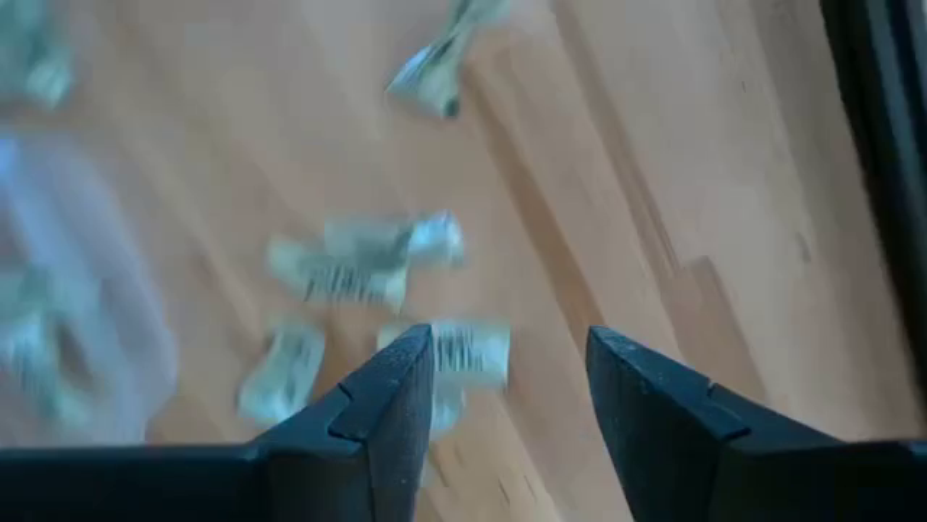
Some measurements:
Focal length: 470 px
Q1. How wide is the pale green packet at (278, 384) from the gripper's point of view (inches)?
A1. 1.0

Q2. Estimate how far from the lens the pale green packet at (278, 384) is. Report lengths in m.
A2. 0.218

